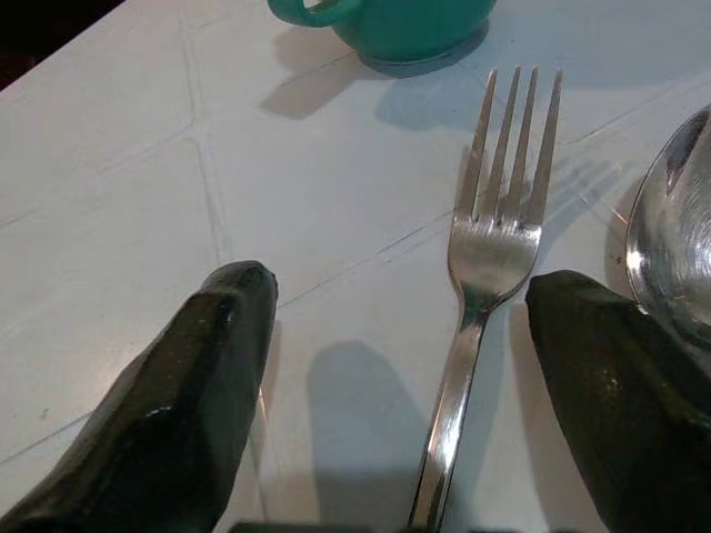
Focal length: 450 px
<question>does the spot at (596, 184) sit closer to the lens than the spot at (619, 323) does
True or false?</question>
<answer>false</answer>
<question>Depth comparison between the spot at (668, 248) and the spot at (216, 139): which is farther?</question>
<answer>the spot at (216, 139)</answer>
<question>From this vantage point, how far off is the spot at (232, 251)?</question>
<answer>about 0.144 m</answer>
